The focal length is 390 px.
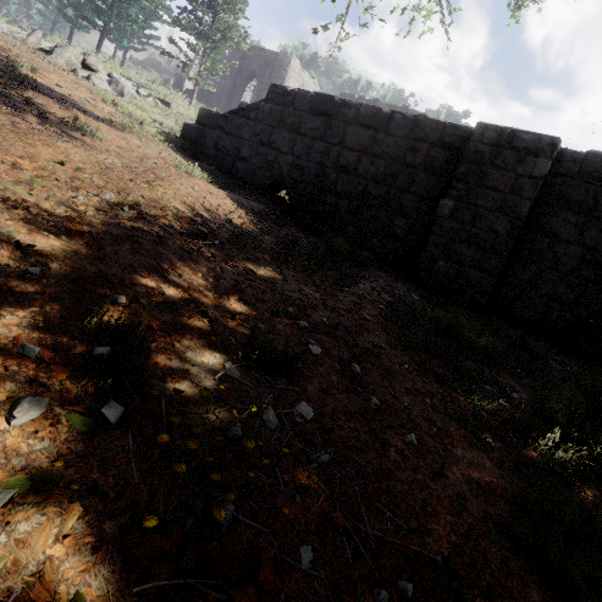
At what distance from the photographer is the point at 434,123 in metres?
6.96

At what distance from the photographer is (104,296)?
2352 mm

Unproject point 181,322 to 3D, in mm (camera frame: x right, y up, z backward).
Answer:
(-772, -133, -2571)

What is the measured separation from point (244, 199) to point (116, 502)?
20.4 ft

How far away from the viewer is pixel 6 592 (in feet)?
3.54

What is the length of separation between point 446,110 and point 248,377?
73199mm

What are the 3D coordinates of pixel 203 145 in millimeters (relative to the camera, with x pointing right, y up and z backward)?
(-2425, 3890, -9574)

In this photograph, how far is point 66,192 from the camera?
3.25 metres

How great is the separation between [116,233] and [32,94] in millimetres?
4058

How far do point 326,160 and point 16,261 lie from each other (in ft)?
22.2

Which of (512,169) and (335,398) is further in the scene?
(512,169)

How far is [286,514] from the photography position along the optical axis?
1.72 metres

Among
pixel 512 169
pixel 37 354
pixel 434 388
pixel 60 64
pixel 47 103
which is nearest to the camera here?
pixel 37 354

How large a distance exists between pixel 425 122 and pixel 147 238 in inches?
232

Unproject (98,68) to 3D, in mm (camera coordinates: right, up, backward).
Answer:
(-6455, 7430, -12193)

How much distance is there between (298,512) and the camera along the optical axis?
1.76m

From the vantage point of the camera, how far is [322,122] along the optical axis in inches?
316

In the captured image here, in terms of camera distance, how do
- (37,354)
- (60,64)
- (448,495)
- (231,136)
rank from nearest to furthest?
(37,354), (448,495), (231,136), (60,64)

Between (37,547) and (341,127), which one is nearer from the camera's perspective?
(37,547)

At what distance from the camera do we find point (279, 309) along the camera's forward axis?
3.46 m

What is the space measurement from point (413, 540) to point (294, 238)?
462 cm

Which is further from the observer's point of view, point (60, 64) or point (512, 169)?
point (60, 64)

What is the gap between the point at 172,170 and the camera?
5.99 m
